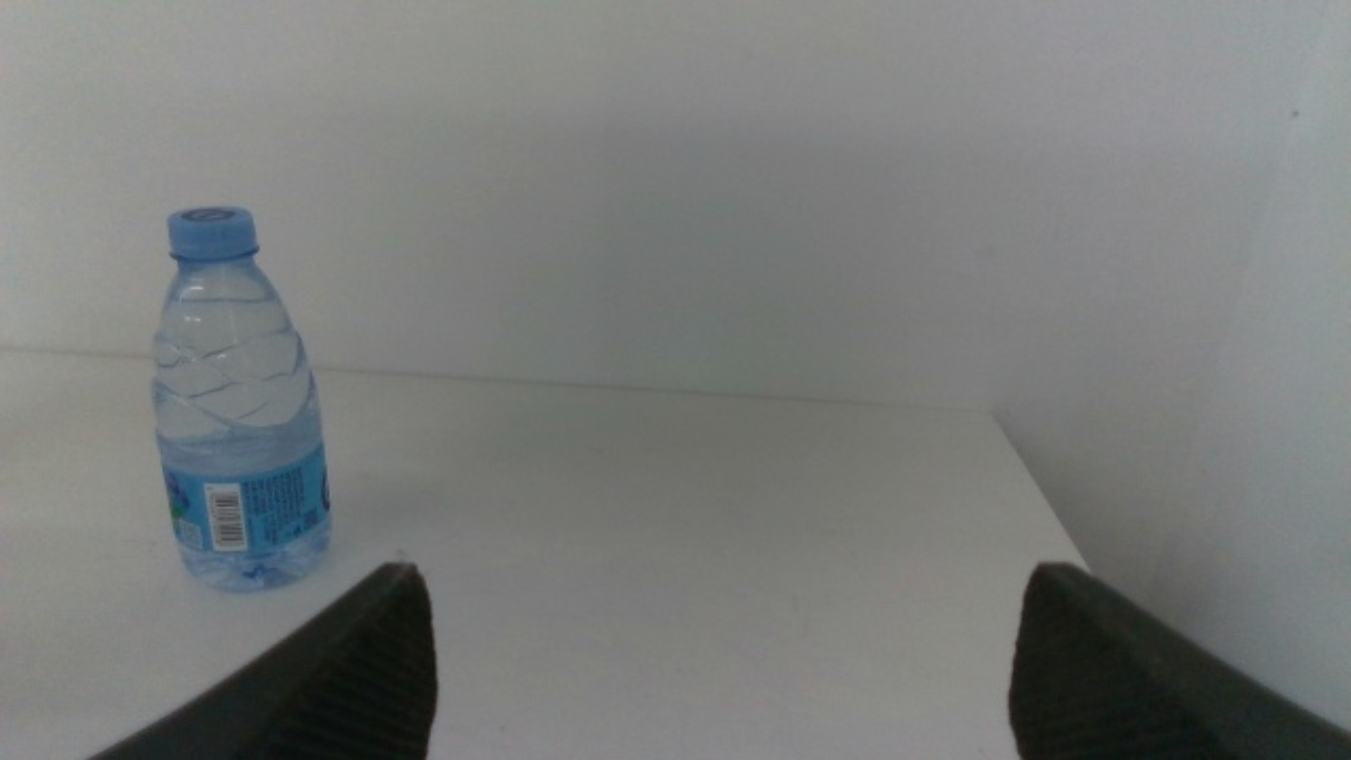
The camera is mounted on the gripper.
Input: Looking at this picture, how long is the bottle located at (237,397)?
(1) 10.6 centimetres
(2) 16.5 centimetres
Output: (2)
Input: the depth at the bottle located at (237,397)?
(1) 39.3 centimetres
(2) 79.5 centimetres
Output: (1)
